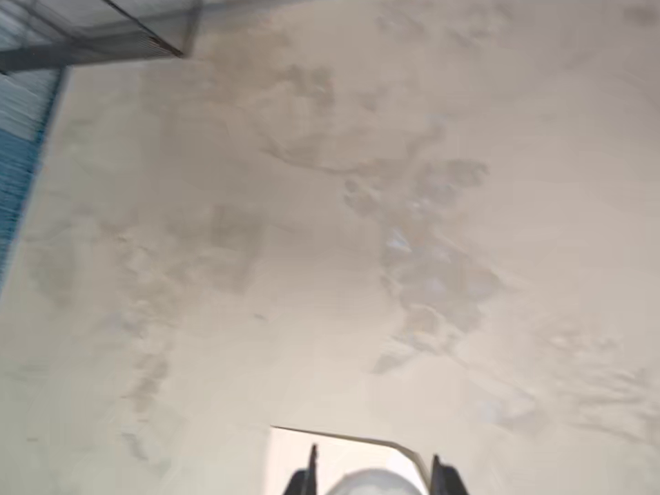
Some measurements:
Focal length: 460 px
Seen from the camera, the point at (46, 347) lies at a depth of 58.2 centimetres.
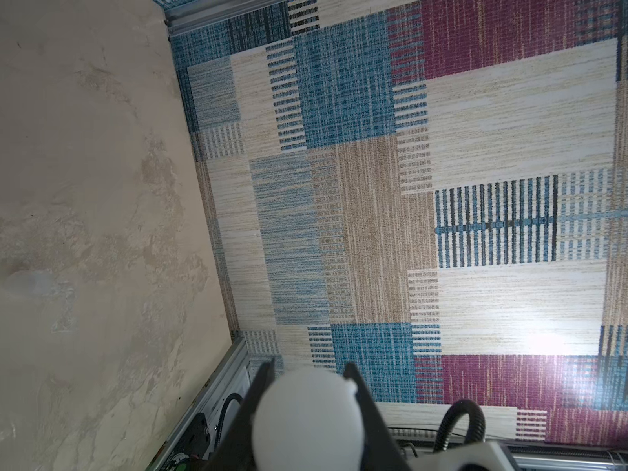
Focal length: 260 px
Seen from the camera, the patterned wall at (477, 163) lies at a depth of 52.3 centimetres.
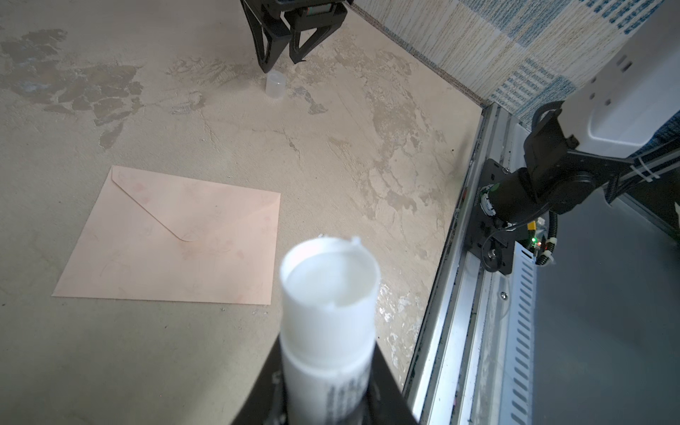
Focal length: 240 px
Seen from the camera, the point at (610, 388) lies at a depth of 29.9 centimetres.
